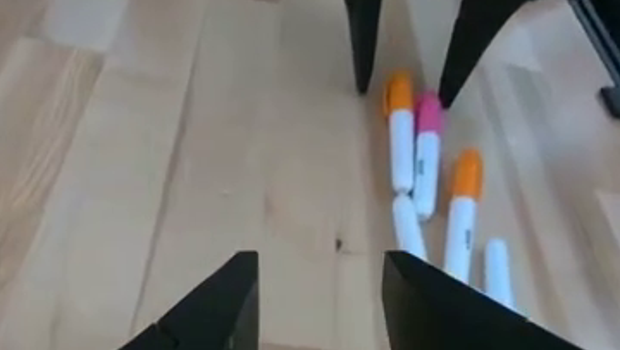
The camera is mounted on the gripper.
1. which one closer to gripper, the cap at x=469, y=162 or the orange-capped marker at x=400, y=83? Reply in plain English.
Of the cap at x=469, y=162 and the orange-capped marker at x=400, y=83, the one closer to the gripper's fingertips is the cap.
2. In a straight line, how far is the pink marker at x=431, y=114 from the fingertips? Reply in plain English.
The pink marker at x=431, y=114 lies roughly 8.0 inches from the fingertips.
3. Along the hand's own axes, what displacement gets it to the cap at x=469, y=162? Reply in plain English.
The TCP reaches the cap at x=469, y=162 after a tool-frame translation of 3.3 inches right, 1.2 inches down and 6.5 inches forward.
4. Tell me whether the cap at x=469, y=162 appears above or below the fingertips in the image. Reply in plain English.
In the image, the cap at x=469, y=162 is above the fingertips.
